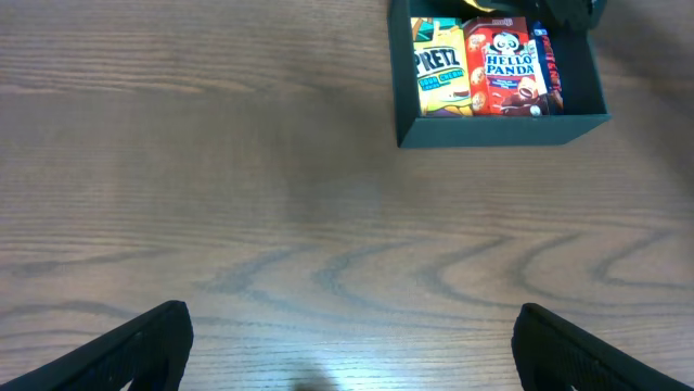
[request] In its own camera frame, must the tool tip rise or drop to point straight at the yellow packet @ 437,32?
[reply] up
[request] How far past the fingertips, in the pointing direction, is the yellow packet @ 437,32 in centimeters?
[reply] 38.0 cm
[request] How far is the yellow packet @ 437,32 displaced sideways from the gripper fingers in centimeters?
[reply] right: 10.3 cm
